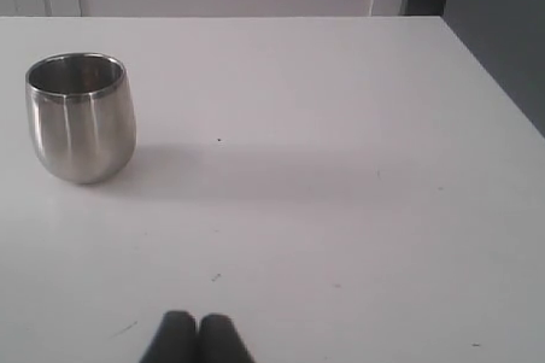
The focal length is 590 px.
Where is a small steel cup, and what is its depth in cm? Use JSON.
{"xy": [80, 98], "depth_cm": 38.6}
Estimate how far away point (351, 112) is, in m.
0.52
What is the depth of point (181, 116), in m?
0.52
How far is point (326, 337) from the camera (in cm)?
32.0
